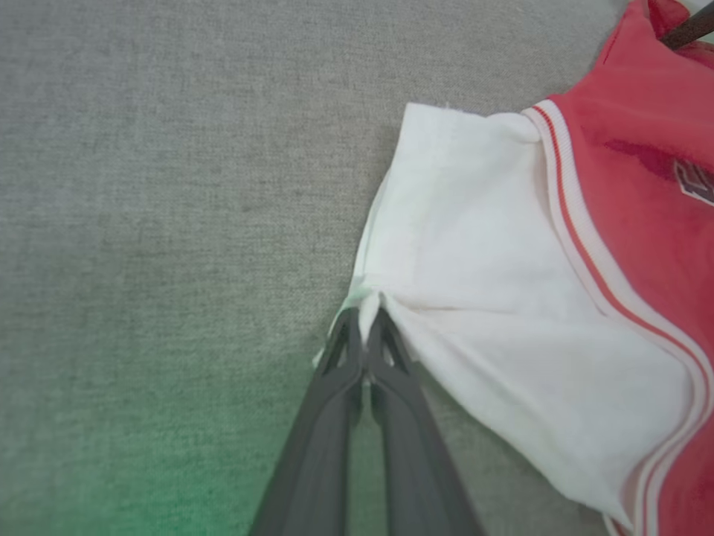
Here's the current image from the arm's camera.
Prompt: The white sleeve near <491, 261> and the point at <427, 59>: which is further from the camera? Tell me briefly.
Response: The point at <427, 59>, I'd say.

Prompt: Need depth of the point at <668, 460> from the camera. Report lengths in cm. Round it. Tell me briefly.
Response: I'd estimate 10 centimeters.

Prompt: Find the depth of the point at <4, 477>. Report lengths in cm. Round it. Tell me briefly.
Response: Approximately 8 centimeters.

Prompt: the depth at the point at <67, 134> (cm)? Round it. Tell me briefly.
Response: Estimated at 11 centimeters.

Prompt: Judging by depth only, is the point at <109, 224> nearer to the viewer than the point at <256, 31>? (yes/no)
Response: Yes.

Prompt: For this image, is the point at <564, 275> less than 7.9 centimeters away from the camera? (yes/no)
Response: No.

